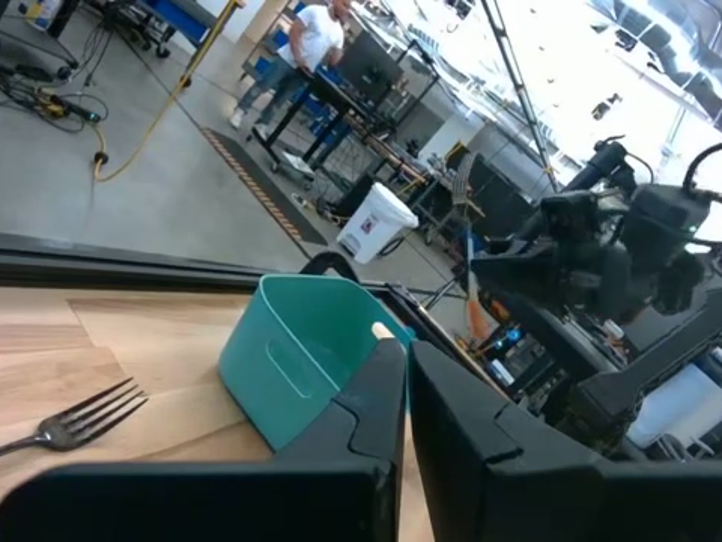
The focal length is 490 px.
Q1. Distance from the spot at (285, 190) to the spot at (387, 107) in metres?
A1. 1.23 meters.

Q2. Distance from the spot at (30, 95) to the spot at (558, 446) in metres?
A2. 3.14 meters.

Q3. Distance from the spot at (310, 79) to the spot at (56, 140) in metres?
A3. 2.55 meters.

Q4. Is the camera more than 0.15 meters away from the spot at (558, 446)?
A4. Nope.

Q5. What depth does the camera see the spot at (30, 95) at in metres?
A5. 2.50 meters.

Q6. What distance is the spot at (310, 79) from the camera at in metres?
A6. 4.42 meters.

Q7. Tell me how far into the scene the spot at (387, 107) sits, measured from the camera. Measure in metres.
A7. 4.53 meters.

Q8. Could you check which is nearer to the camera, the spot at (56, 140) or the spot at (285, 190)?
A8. The spot at (56, 140).

